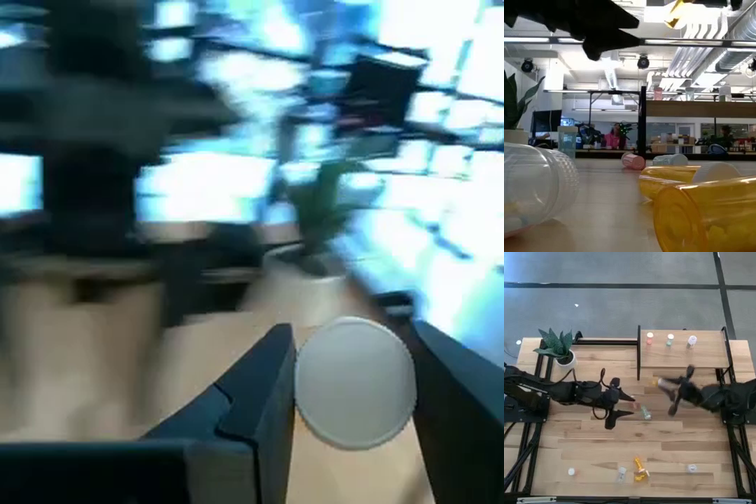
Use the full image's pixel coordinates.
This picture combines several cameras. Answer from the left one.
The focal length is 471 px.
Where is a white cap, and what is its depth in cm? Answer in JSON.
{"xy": [356, 380], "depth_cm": 9.4}
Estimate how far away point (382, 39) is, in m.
3.117
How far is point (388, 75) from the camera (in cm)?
296.7
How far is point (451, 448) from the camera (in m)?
0.075
